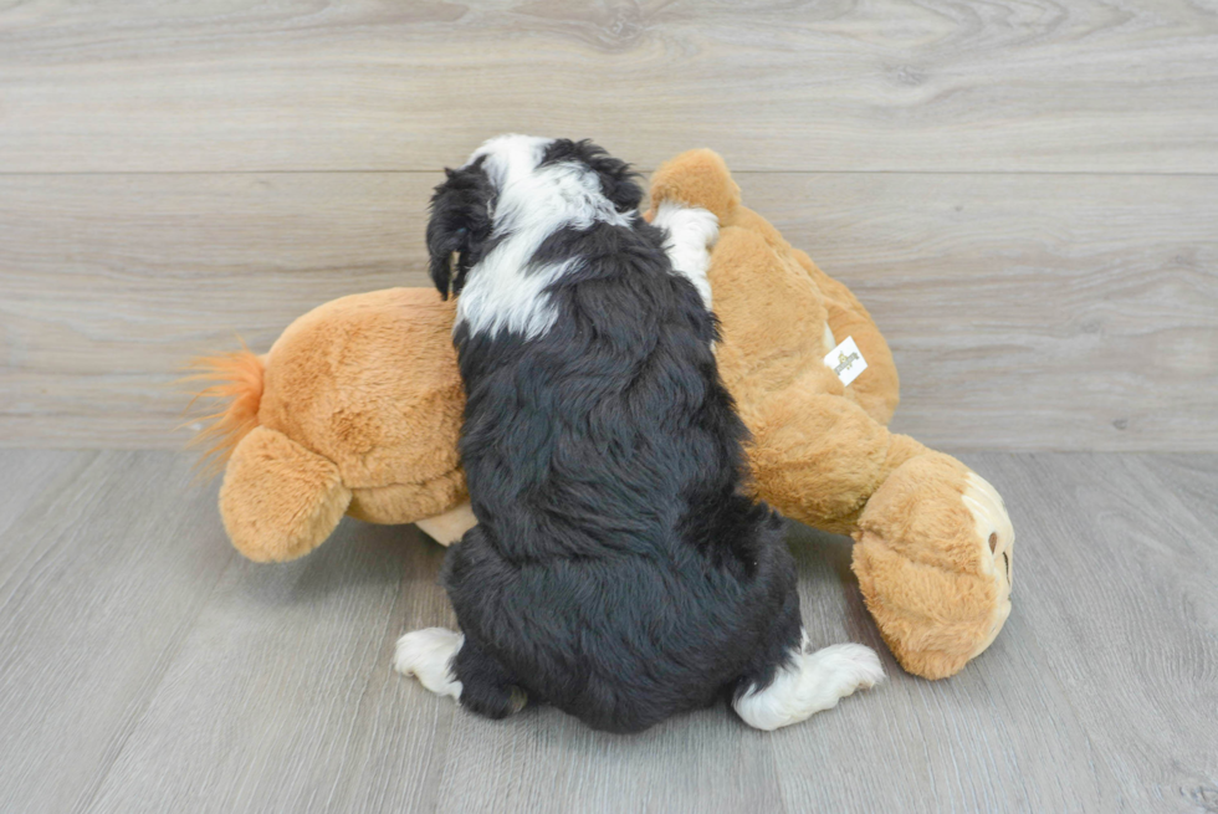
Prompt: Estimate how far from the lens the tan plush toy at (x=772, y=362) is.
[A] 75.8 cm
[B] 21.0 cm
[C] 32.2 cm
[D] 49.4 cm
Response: [A]

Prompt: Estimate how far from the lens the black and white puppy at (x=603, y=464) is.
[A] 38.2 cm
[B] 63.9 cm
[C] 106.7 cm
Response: [B]

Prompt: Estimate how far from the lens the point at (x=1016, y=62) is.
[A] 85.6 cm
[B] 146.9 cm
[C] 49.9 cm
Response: [A]

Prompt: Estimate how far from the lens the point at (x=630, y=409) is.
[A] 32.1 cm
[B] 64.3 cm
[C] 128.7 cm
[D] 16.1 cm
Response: [B]

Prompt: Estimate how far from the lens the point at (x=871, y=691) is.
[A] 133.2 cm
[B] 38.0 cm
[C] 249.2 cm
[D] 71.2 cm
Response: [D]

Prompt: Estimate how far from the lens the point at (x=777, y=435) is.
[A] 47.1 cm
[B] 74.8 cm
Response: [B]

